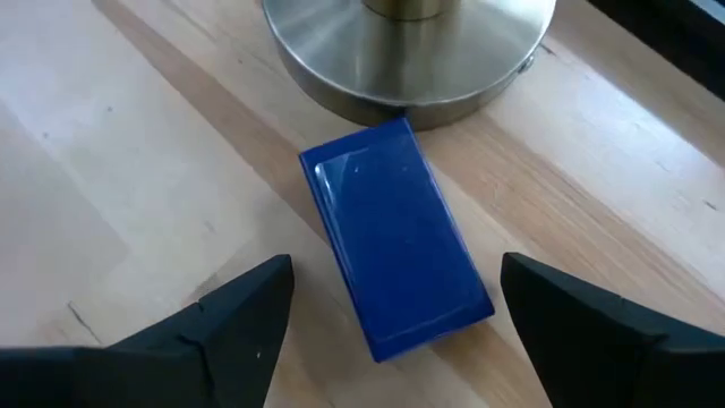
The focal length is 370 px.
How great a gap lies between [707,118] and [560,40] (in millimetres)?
59

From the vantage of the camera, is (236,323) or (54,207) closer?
(236,323)

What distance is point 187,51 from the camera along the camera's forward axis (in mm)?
129

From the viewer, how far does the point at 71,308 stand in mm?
104

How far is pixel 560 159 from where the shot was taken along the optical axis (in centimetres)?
12.5

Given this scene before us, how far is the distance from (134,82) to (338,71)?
72mm

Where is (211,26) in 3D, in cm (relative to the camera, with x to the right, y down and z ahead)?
(-5.8, -6.4, 13.2)

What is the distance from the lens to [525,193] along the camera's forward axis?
12.1 cm

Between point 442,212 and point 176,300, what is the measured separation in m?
0.08

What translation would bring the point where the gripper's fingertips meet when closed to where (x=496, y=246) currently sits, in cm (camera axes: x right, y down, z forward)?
(2.9, -0.5, 0.6)

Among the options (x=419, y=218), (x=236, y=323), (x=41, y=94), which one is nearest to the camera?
(x=236, y=323)

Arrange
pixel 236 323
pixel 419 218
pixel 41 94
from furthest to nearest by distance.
pixel 41 94
pixel 419 218
pixel 236 323

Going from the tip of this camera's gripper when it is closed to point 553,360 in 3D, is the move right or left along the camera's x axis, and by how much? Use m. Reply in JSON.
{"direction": "right", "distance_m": 0.031}

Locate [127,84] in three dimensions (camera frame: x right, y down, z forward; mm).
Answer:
(-83, -40, 125)

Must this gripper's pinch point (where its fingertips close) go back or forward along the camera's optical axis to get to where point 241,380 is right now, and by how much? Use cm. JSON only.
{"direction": "back", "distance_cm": 3.6}

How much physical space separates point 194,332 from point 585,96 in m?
0.14

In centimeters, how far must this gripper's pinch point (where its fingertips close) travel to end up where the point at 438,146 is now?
4.2

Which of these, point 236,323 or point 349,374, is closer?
point 236,323

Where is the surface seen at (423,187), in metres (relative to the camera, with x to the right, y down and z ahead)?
(0.014, -0.004, 0.102)

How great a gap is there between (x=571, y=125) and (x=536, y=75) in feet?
0.07

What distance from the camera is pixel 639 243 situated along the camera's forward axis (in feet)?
0.39

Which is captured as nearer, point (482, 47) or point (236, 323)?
point (236, 323)

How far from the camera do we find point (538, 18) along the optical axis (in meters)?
0.11

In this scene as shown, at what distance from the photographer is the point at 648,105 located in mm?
132

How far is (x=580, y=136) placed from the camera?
0.13 meters

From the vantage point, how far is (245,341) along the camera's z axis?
7.4cm

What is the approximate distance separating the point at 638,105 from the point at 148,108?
17.1cm
